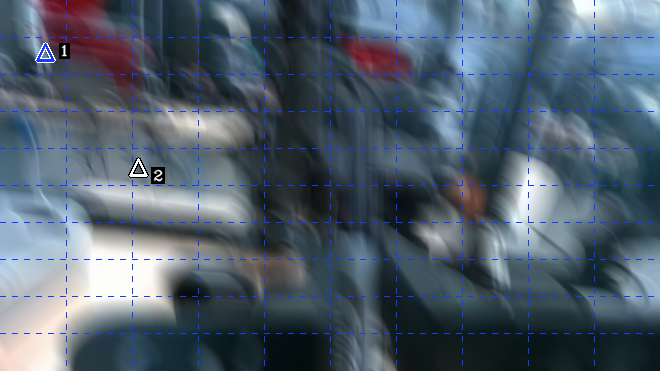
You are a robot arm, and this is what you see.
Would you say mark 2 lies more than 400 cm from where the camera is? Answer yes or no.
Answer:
no
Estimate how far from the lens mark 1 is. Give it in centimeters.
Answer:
360.2
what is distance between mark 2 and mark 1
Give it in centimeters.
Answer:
192.9
